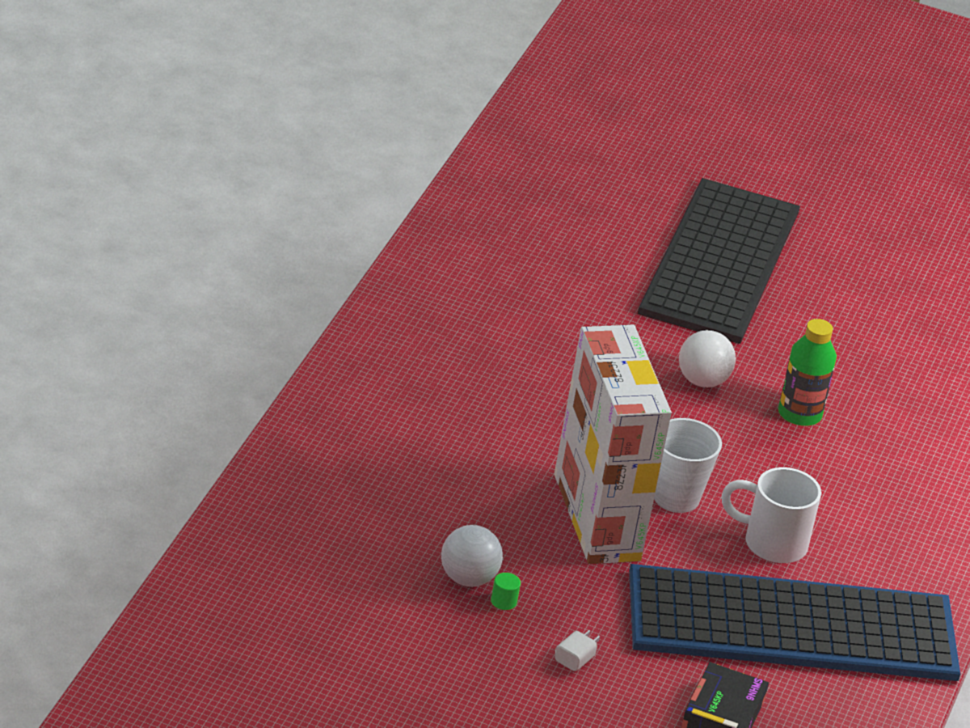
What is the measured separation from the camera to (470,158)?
4.78 m

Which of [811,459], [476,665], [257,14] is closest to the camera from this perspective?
[476,665]

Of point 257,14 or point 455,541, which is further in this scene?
point 257,14

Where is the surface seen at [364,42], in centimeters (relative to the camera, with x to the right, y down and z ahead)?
(-19.6, -52.5, 619.7)

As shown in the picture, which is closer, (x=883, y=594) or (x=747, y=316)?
(x=883, y=594)

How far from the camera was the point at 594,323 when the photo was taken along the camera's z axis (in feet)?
14.91

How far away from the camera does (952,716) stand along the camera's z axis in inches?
200.18

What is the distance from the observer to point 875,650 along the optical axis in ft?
13.49

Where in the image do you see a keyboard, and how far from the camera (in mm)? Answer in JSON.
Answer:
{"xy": [792, 622], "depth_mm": 4132}

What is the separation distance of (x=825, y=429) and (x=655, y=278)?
313 mm

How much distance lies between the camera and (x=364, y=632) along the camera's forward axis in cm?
405.3

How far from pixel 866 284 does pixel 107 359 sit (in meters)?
1.28

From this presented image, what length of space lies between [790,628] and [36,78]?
89.15 inches

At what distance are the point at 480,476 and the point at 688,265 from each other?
496 millimetres

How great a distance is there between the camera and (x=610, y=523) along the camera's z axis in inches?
163.75

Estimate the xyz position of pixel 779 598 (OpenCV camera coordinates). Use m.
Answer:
(0.323, 0.257, 4.161)

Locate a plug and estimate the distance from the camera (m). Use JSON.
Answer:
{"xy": [576, 650], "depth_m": 4.041}

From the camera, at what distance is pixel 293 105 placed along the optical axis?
6.03m

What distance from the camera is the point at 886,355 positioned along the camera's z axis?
4.57 metres
